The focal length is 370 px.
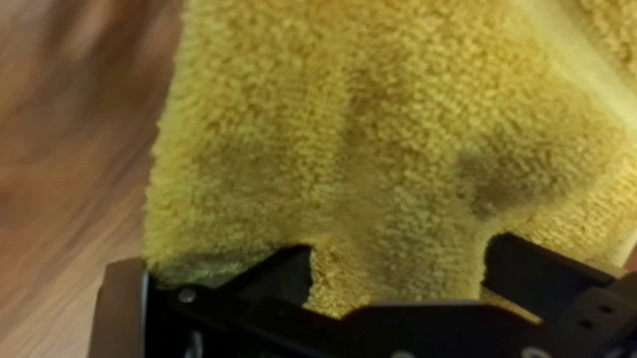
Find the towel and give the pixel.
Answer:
(373, 125)

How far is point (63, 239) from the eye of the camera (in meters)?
0.125

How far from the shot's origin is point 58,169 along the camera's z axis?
0.373ft

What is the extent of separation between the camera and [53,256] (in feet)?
0.417

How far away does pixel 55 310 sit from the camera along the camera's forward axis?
0.139m

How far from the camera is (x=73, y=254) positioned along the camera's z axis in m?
0.129

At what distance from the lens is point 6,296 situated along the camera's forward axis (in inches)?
5.10

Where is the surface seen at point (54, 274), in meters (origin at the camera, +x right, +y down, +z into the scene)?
(-0.095, 0.034, 0.131)

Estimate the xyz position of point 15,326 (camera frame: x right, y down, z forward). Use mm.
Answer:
(-115, 55, 138)

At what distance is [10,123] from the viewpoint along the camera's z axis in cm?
10.3

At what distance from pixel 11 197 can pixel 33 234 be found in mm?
15

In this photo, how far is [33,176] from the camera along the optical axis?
0.367 ft
